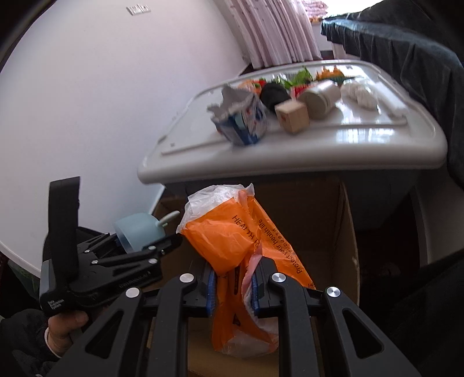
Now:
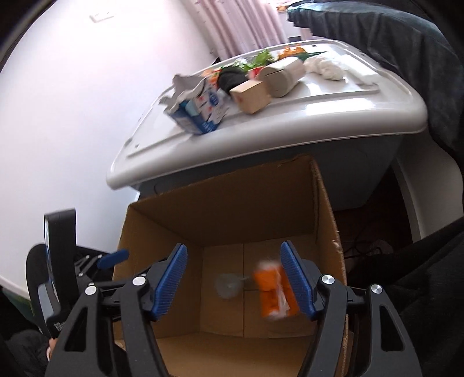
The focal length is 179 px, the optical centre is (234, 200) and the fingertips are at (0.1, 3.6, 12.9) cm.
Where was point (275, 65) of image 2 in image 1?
[316, 89]
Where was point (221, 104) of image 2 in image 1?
[264, 119]
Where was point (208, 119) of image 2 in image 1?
[252, 132]
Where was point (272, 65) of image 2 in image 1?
[313, 87]
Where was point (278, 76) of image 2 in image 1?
[318, 100]
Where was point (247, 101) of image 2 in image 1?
[290, 121]
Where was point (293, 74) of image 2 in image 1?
[330, 98]
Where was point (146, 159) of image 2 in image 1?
[184, 160]
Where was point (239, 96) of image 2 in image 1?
[283, 115]
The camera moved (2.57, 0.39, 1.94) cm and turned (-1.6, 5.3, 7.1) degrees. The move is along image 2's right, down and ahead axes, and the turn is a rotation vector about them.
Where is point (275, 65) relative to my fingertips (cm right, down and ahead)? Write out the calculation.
Same point in image 1: (316, 89)
Lens distortion: too large to triangulate
Depth by eye ≈ 19.0 cm
Right of the camera ≈ 5.6 cm
Down from the camera ≈ -18.6 cm
From the fingertips = (right, down, depth) − fingertips = (5.6, -18.6, 19.0) − (0.1, 3.6, 12.9) = (5.5, -22.2, 6.1) cm
If I closed now, would that point be between the fingertips? no
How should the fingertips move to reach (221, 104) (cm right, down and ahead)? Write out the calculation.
Same point in image 1: (264, 119)
Lens distortion: too large to triangulate
Depth by eye ≈ 22.7 cm
Right of the camera ≈ -1.9 cm
Down from the camera ≈ -13.7 cm
From the fingertips = (right, down, depth) − fingertips = (-1.9, -13.7, 22.7) − (0.1, 3.6, 12.9) = (-2.0, -17.3, 9.8) cm
If I closed now, would that point be between the fingertips? no
